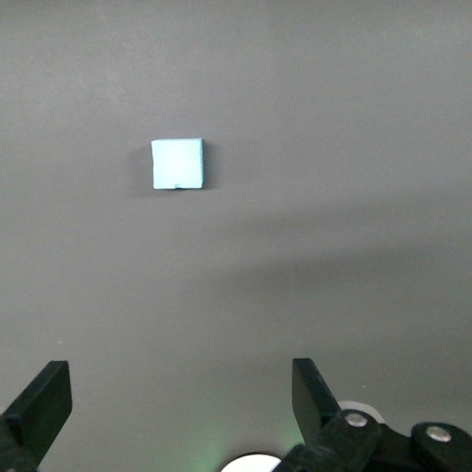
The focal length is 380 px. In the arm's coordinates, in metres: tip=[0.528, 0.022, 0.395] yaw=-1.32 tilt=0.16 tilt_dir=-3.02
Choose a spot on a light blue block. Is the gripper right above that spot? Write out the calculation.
Light blue block: at (178, 157)
Going straight down, the gripper lands at: (205, 213)
Error right in the picture ≈ -0.030 m
Error up in the picture ≈ 0.083 m
Picture right, in the arm's axes = (cos(yaw), sin(yaw)) = (cos(-1.32), sin(-1.32)) = (0.248, -0.969)
Picture up, in the arm's axes = (-sin(yaw), cos(yaw)) = (0.969, 0.248)
Move = error right × picture right + error up × picture up = -0.030 × (0.248, -0.969) + 0.083 × (0.969, 0.248) = (0.073, 0.050) m
Goal = tip + move = (0.528, 0.022) + (0.073, 0.050) = (0.601, 0.072) m
Distance to move = √(0.073² + 0.050²) = 0.088 m
Lined up (within 0.02 m)? 0.088 ≥ 0.02, so no
